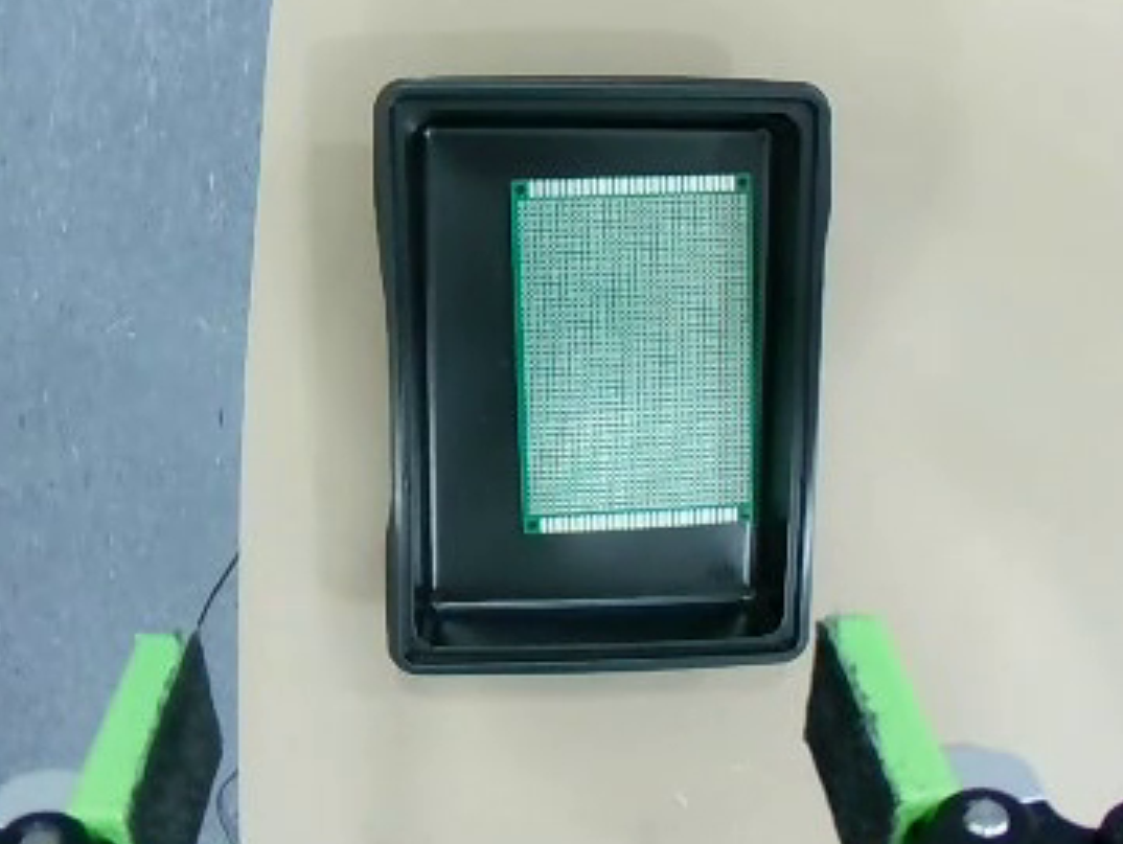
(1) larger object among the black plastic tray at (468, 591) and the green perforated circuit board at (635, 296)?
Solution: the black plastic tray
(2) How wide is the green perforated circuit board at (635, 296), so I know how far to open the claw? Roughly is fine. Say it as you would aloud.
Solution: seventy-eight millimetres
